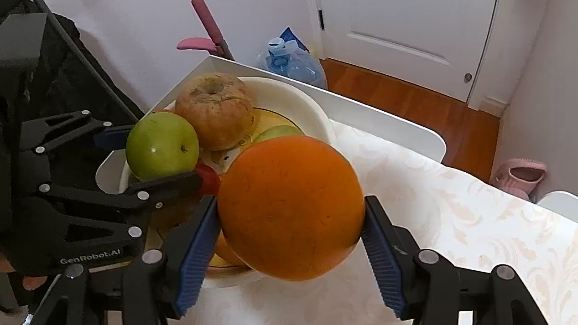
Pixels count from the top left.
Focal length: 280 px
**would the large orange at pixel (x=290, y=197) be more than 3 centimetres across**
Yep.

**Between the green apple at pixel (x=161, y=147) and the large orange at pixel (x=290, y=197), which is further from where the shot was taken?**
The green apple.

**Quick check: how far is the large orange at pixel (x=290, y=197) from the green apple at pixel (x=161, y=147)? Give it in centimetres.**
About 10.5 centimetres.

